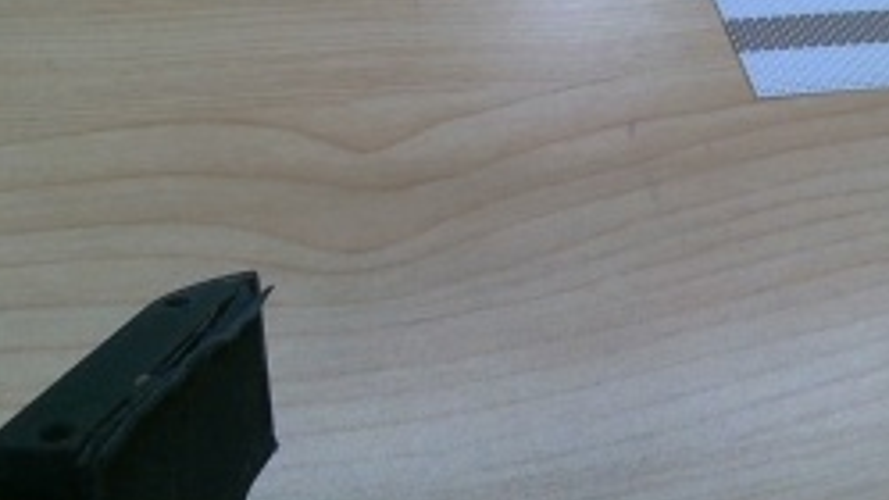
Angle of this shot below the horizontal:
57°
